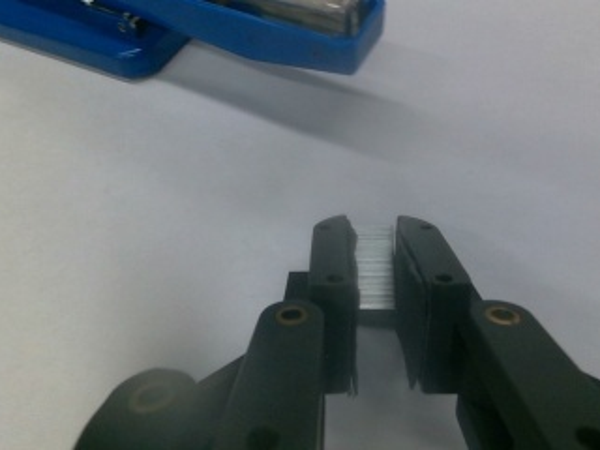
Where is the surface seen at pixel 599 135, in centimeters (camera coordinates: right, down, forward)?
(10.0, -3.0, 12.7)

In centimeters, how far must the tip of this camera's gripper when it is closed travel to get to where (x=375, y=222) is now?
1.3

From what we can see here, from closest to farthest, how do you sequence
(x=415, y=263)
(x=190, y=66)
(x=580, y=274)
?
(x=415, y=263)
(x=580, y=274)
(x=190, y=66)

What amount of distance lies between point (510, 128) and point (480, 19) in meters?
0.058

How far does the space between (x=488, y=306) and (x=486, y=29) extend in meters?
0.135

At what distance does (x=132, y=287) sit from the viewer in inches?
4.78

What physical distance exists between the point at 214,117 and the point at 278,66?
0.033 m

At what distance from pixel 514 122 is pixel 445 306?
95 mm

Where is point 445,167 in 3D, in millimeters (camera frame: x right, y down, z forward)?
(47, -19, 128)

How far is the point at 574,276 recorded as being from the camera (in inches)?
4.21

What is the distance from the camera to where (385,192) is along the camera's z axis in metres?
0.127

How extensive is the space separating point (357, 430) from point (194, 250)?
0.221 ft

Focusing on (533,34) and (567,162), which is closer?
(567,162)

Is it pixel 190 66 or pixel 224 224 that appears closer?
pixel 224 224

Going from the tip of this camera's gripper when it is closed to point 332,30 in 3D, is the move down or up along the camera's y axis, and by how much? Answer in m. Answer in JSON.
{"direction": "up", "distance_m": 0.060}

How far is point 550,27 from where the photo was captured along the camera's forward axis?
0.504ft

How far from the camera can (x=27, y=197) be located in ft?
0.462

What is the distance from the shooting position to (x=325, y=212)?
0.412 ft

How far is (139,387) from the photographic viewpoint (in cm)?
5.9

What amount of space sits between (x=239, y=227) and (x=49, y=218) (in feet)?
0.202

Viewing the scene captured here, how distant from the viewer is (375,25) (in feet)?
0.382

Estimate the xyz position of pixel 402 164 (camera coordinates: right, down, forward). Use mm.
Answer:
(34, -20, 131)

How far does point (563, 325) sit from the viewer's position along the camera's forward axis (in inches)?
3.99

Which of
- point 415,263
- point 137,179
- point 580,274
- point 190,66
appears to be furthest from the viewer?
point 190,66

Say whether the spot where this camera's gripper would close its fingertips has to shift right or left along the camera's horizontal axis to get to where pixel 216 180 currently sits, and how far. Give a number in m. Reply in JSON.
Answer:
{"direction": "left", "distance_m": 0.045}

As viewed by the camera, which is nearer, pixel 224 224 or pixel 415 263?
pixel 415 263

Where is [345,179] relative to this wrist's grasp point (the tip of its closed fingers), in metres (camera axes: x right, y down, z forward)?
(-0.004, -0.021, 0.019)
